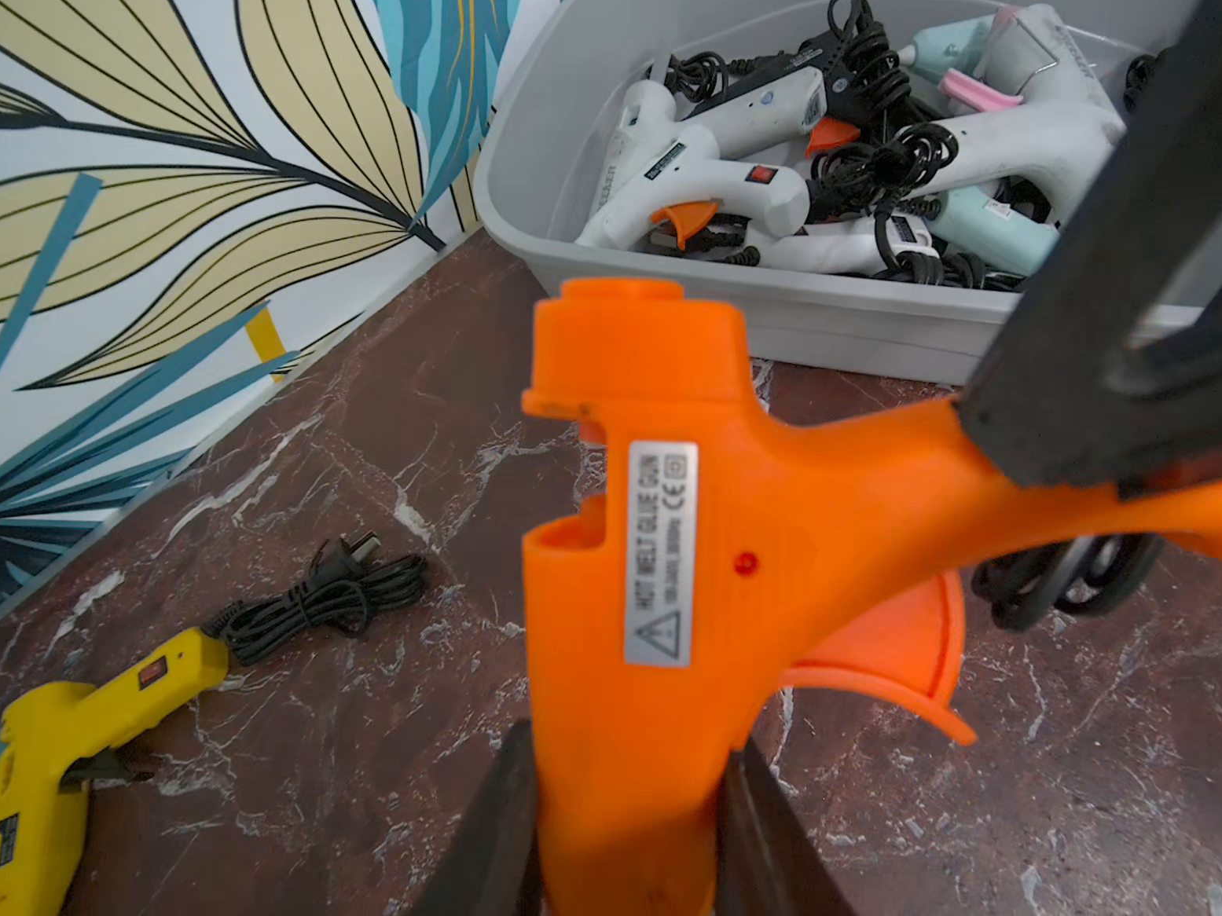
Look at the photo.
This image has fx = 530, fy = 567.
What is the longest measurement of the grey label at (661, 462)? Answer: 28 mm
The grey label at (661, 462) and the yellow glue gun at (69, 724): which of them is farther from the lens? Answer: the yellow glue gun
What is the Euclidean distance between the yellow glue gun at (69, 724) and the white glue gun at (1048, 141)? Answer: 606 mm
